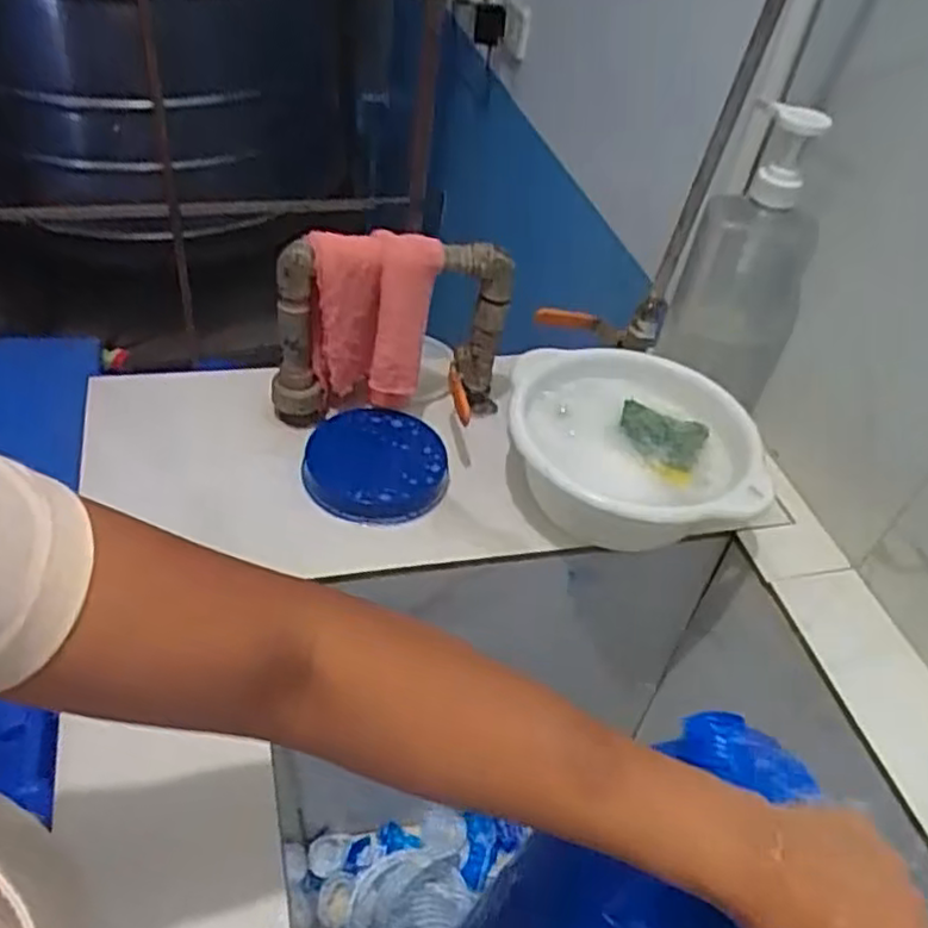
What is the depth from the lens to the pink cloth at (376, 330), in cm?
66.5
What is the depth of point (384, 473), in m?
0.667
